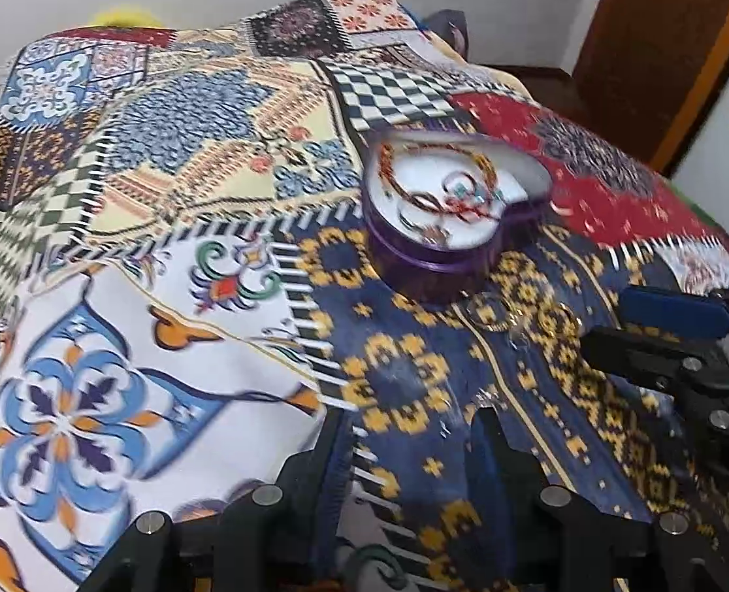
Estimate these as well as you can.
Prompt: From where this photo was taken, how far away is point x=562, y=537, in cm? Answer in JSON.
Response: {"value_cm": 5.8}

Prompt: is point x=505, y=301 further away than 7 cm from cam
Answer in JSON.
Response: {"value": true}

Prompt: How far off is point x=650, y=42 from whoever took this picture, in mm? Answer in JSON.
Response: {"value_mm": 1180}

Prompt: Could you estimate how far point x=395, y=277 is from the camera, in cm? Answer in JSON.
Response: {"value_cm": 17.5}

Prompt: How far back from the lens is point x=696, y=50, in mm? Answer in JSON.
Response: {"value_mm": 976}

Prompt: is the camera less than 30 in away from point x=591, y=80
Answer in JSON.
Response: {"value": false}

